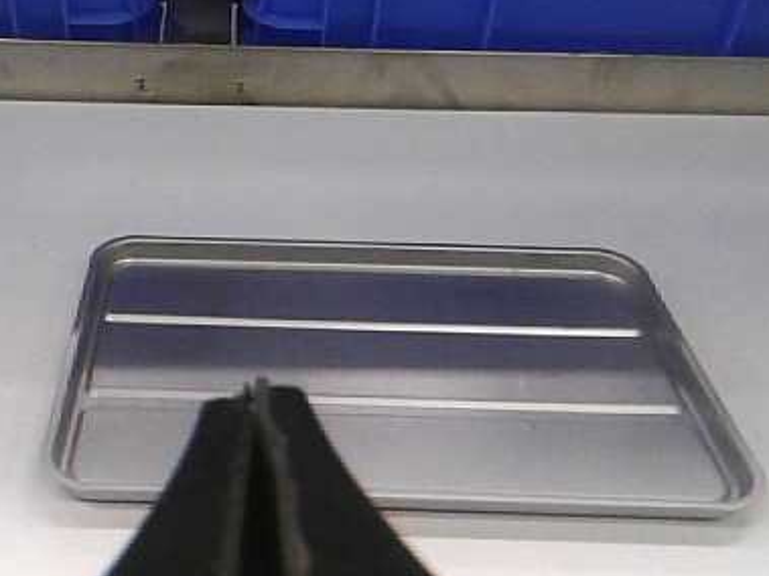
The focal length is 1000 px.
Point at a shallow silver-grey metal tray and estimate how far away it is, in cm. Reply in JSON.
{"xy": [498, 380], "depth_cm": 37.7}
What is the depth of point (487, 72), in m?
0.573
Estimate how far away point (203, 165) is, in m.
0.519
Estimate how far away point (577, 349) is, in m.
0.393
